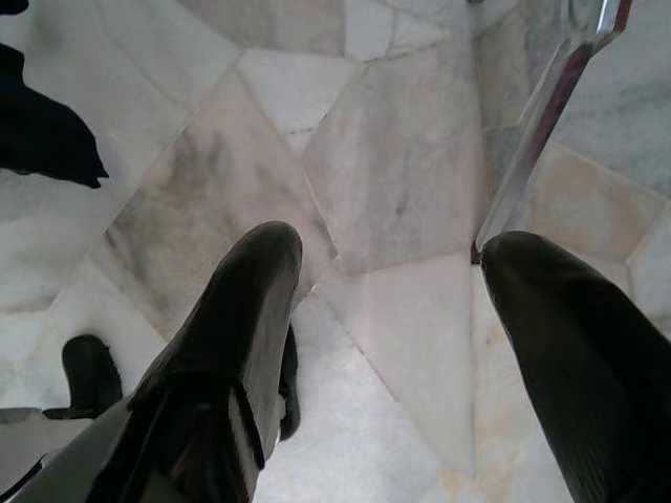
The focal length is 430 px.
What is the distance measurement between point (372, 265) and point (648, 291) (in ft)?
1.29

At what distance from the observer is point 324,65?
0.64 metres

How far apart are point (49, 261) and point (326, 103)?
48.9 centimetres

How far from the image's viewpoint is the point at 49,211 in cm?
64.7

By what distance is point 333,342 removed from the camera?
0.63 m

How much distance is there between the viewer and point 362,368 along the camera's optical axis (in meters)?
0.63

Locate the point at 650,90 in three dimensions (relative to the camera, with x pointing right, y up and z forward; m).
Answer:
(0.438, 0.219, 0.587)

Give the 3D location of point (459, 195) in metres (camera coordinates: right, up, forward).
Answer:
(0.181, 0.076, 0.621)

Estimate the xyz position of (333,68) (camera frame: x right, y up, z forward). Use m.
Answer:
(-0.004, 0.270, 0.635)

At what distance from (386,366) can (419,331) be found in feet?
0.23

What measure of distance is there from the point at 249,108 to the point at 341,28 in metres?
0.18

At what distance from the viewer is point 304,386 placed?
63.0 centimetres

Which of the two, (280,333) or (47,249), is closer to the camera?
(280,333)

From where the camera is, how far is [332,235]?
0.63 m

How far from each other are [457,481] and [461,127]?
525 millimetres

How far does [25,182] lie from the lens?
0.65 m

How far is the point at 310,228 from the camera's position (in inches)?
24.93

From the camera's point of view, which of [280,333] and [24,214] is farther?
[24,214]

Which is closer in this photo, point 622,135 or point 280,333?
point 280,333

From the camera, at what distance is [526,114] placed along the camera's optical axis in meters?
0.61

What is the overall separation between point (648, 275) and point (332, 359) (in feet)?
1.53
